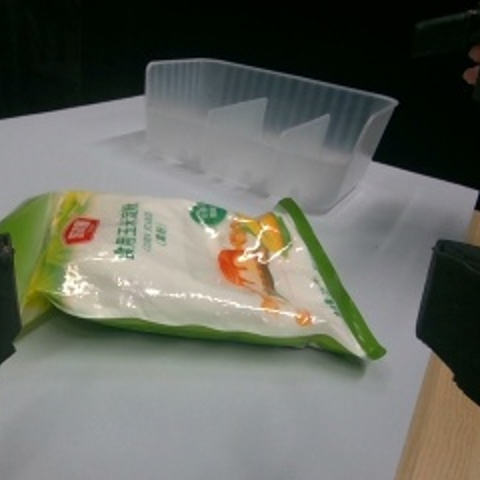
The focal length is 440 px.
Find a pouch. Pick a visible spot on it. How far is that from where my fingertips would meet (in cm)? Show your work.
Where the fingertips would meet: at (215, 269), depth ≈ 11.4 cm
Pouch: at (185, 271), depth ≈ 24.5 cm
Ahead = object depth − fingertip depth = 24.5 − 11.4 = 13.1 cm
Right of the fingertips ≈ -0.6 cm
Down from the fingertips ≈ 1.0 cm
Distance = √(ahead² + right² + down²) = √(13.1² + (-0.6)² + 1.0²) = 13.2 cm
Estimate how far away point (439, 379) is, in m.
0.256
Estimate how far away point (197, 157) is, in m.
0.445
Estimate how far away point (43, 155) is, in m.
0.450
